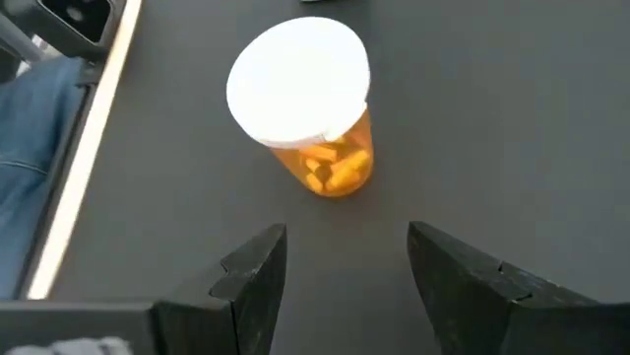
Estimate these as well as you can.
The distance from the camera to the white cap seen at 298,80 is 100 millimeters.
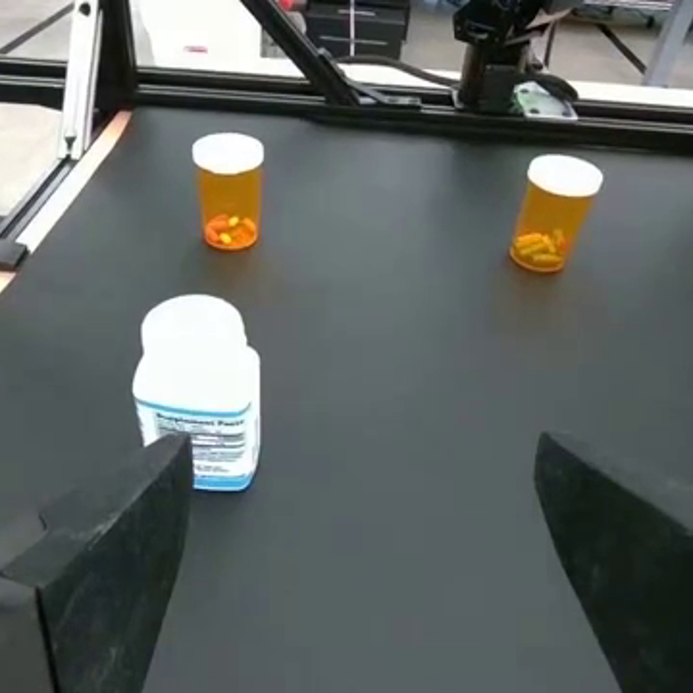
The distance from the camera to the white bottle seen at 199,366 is 243 millimeters.
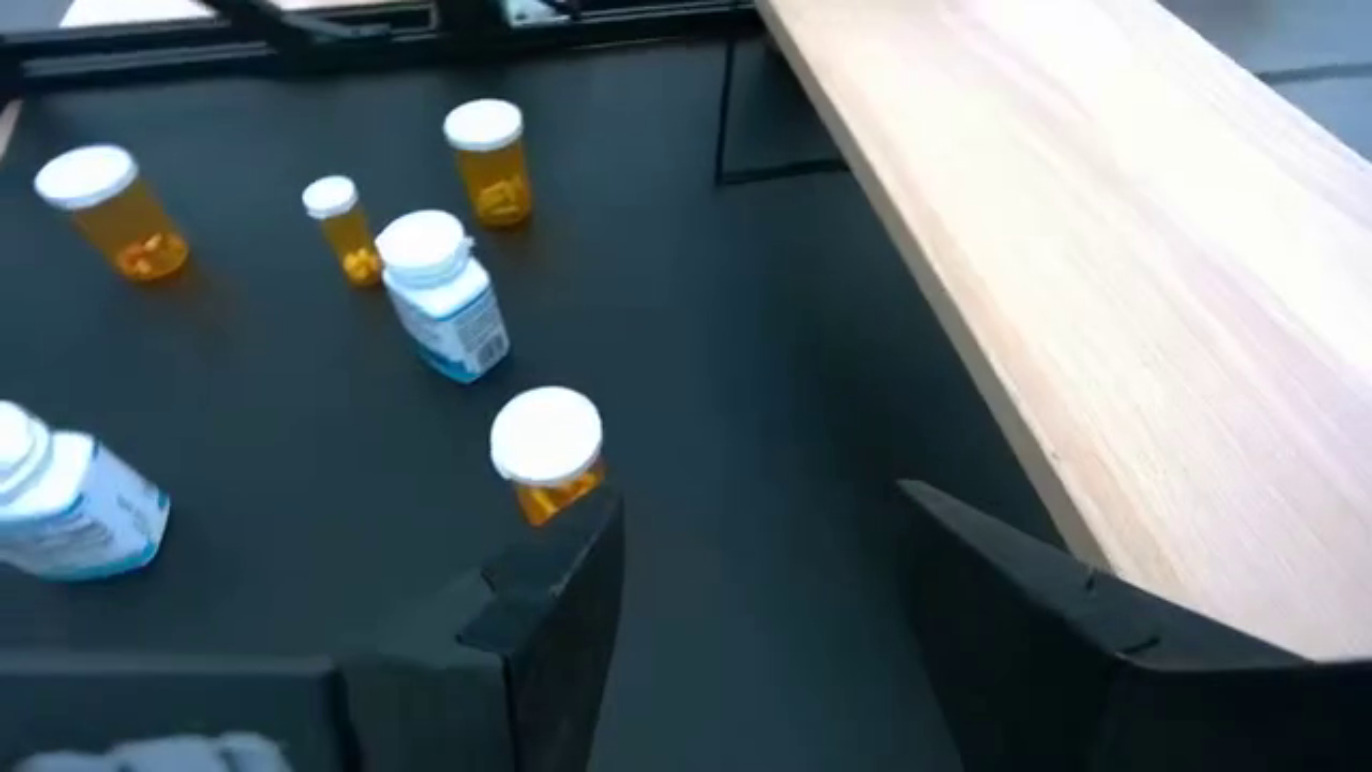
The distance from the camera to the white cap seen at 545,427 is 284 millimeters.
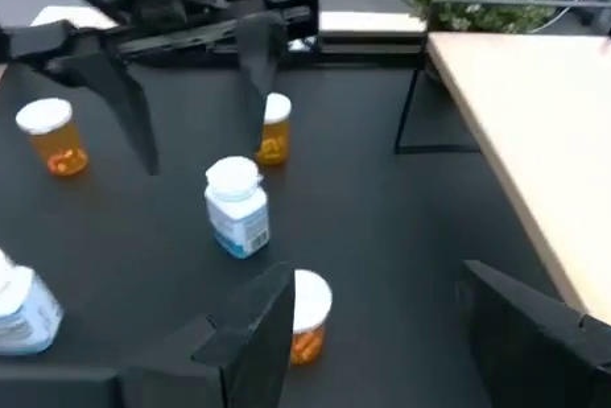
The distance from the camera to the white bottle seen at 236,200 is 350 millimeters.
